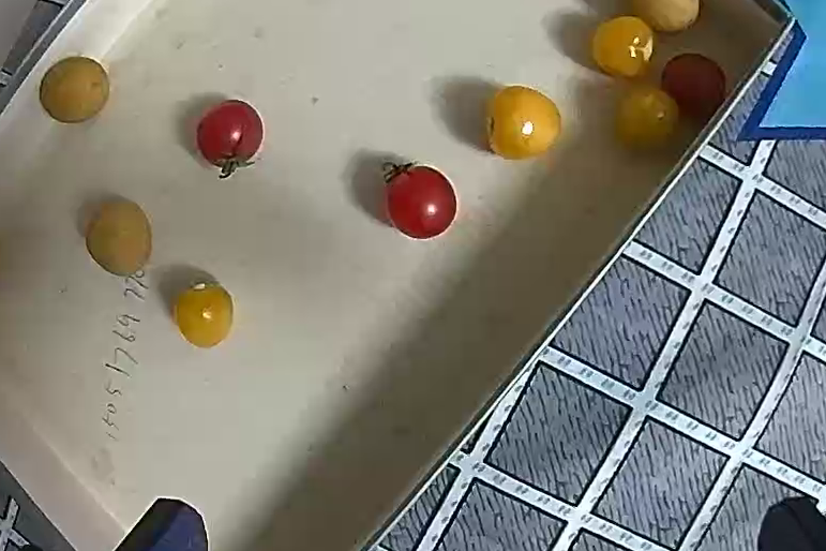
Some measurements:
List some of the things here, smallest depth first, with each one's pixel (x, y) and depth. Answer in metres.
1. red cherry tomato: [420, 200]; 0.192 m
2. yellow cherry tomato: [522, 122]; 0.192 m
3. red cherry tomato: [697, 84]; 0.193 m
4. yellow cherry tomato: [647, 118]; 0.194 m
5. yellow cherry tomato: [622, 45]; 0.195 m
6. red cherry tomato: [229, 134]; 0.195 m
7. brown round fruit: [118, 234]; 0.196 m
8. yellow cherry tomato: [203, 313]; 0.197 m
9. brown round fruit: [75, 89]; 0.199 m

